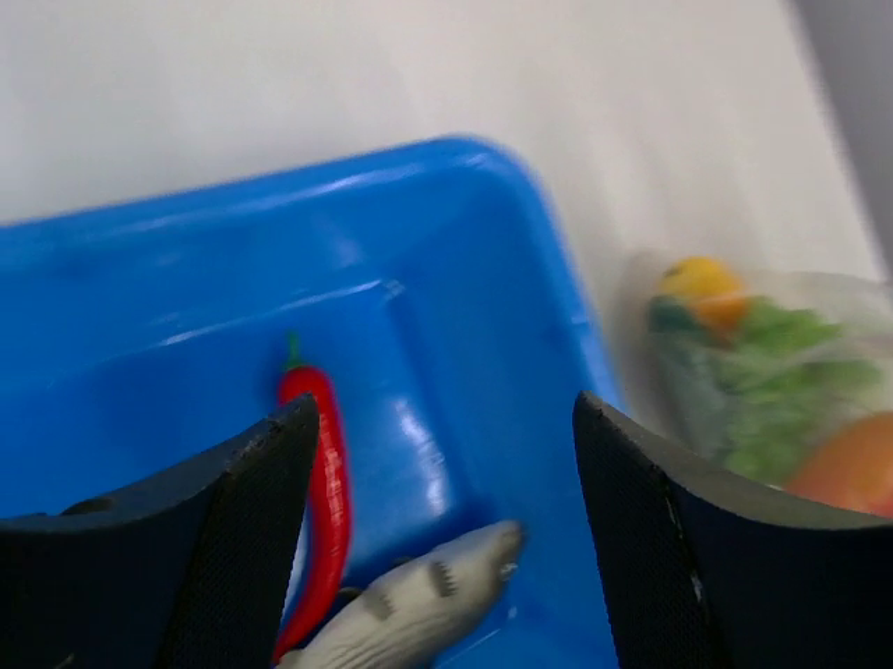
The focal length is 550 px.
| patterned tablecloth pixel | not found |
